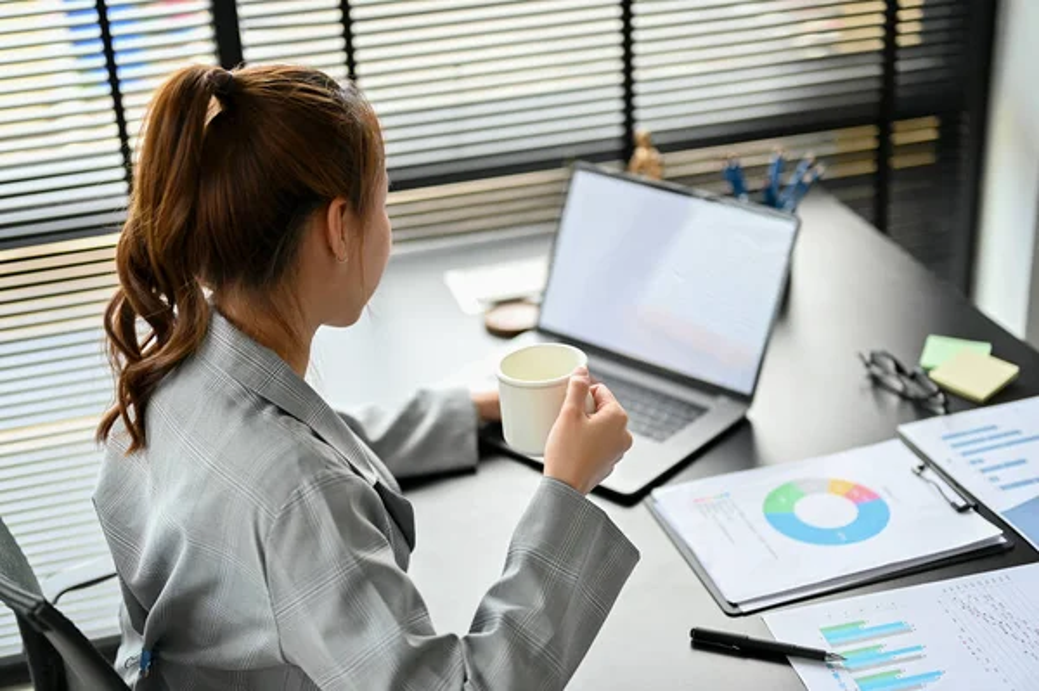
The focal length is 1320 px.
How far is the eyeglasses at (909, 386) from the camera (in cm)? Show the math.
Opposite edges: (858, 357), (948, 403)
True size parallel to the image plane ~ 13.7 cm
Size in the image = sqrt((948 - 858)**2 + (403 - 357)**2) = 101 px
Depth = focal length * true size / size in the image = 1320 * 13.7 / 101 = 179.0 cm
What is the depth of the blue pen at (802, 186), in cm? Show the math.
Opposite edges: (814, 162), (785, 211)
True size parallel to the image plane ~ 9.3 cm
Size in the image = sqrt((814 - 785)**2 + (211 - 162)**2) = 57 px
Depth = focal length * true size / size in the image = 1320 * 9.3 / 57 = 215.4 cm
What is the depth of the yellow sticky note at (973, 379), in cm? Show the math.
Opposite edges: (928, 375), (1019, 368)
True size parallel to the image plane ~ 12.2 cm
Size in the image = sqrt((1019 - 928)**2 + (375 - 368)**2) = 91 px
Depth = focal length * true size / size in the image = 1320 * 12.2 / 91 = 177.0 cm
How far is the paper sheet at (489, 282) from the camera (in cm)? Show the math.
Opposite edges: (444, 283), (548, 267)
True size parallel to the image plane ~ 17.3 cm
Size in the image = sqrt((548 - 444)**2 + (283 - 267)**2) = 105 px
Depth = focal length * true size / size in the image = 1320 * 17.3 / 105 = 217.5 cm
